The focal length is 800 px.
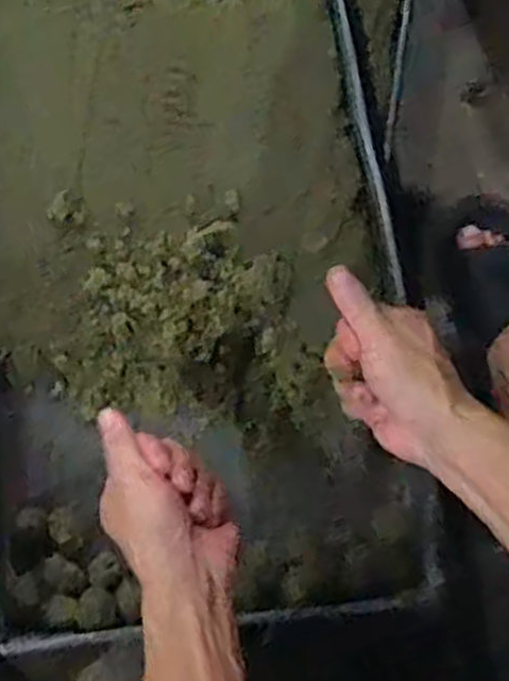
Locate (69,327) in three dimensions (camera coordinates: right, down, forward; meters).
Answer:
(-0.168, -0.013, 0.712)

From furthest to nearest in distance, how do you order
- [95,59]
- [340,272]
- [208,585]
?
[95,59]
[340,272]
[208,585]

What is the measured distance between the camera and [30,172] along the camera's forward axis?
0.766 metres

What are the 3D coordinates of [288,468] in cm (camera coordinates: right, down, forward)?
(2.8, 10.9, 69.7)

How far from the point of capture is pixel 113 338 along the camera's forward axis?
2.343 ft

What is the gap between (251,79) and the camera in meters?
0.780

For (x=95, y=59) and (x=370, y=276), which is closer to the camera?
(x=370, y=276)

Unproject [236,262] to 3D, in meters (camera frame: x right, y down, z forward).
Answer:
(-0.017, -0.072, 0.721)

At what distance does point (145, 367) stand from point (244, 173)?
20.8cm

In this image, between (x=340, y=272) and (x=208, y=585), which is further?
(x=340, y=272)

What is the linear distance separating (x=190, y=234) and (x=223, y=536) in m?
0.323

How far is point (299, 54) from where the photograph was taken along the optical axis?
0.775 metres

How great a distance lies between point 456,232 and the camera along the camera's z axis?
82.2 cm

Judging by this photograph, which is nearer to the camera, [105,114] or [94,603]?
[94,603]

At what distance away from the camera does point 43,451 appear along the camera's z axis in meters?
0.703

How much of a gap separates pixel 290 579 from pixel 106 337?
0.260 metres

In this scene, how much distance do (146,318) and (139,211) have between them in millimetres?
107

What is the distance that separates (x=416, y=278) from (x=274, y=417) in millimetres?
232

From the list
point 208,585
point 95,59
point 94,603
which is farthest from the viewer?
point 95,59

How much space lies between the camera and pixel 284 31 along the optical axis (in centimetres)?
78.0

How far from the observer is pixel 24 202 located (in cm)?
75.2

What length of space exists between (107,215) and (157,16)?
225 millimetres

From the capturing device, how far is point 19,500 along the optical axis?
2.233 ft
